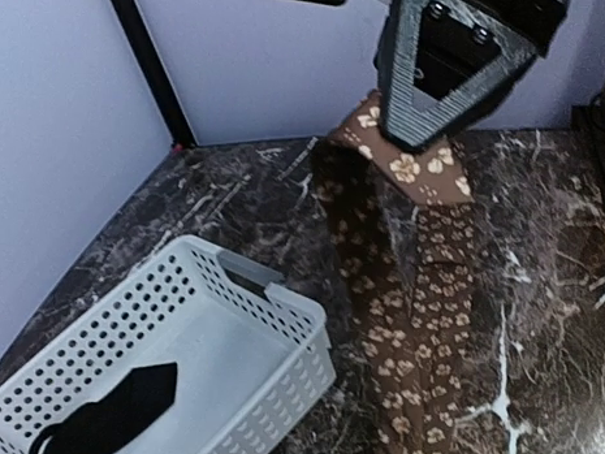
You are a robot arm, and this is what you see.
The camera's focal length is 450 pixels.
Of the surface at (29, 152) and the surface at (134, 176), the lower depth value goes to the surface at (29, 152).
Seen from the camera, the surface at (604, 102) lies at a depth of 37 centimetres.
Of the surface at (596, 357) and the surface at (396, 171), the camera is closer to the surface at (396, 171).
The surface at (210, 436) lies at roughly 35 centimetres from the camera.
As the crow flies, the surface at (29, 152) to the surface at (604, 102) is 74 centimetres.
